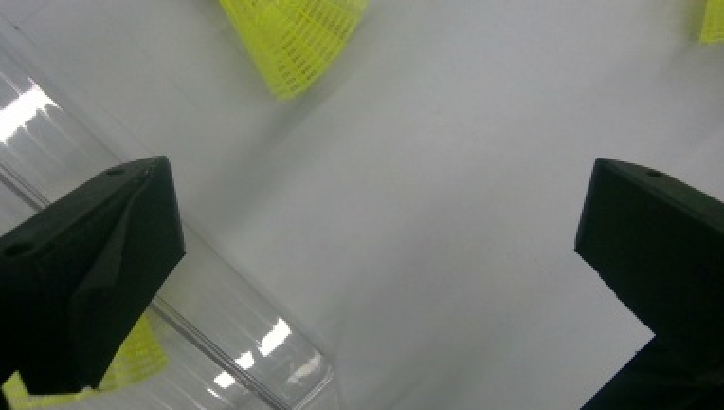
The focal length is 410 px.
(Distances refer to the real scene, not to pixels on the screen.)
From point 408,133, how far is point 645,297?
0.472 feet

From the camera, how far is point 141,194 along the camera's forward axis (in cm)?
7.4

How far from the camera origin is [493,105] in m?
0.220

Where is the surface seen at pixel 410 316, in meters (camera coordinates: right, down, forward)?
(0.025, 0.057, 0.212)

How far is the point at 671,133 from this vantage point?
254 mm

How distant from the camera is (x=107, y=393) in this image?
0.177m

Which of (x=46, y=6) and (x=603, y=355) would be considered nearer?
(x=46, y=6)

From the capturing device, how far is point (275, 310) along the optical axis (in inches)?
7.64

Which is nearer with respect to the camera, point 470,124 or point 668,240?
point 668,240

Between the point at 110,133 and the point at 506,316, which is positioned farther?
the point at 506,316

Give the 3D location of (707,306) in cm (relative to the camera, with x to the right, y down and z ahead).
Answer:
(5.5, 1.6, 6.6)

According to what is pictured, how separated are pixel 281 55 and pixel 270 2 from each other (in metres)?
0.024

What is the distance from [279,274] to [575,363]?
18.1 cm

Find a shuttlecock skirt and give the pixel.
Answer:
(139, 361)

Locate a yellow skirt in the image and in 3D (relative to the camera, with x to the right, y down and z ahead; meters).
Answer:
(292,18), at (-0.032, -0.086, 0.188)

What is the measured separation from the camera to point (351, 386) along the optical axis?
20.6 cm

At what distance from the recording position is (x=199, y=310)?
18.5 centimetres

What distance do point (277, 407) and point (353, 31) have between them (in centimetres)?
18.4

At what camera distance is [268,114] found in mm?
189
